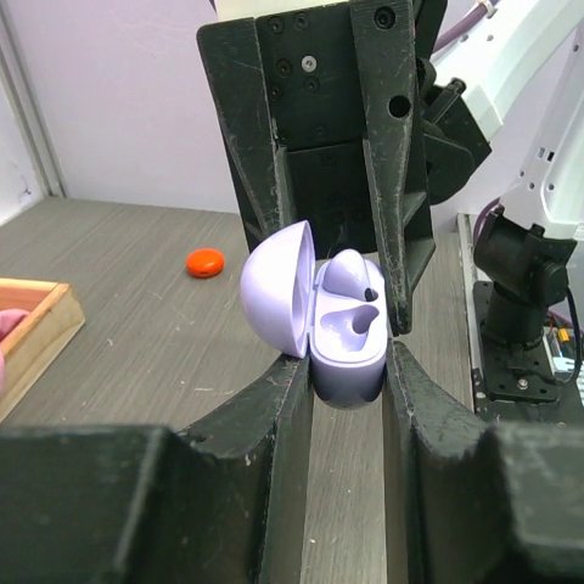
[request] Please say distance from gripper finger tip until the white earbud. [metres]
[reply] About 0.026 m straight-line.
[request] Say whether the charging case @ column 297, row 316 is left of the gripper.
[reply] Yes
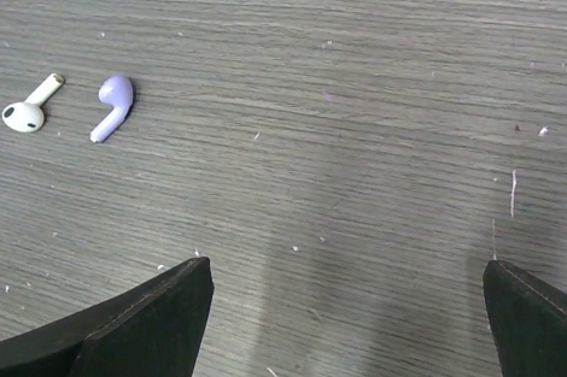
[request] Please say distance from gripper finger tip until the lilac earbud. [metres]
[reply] About 0.140 m straight-line.
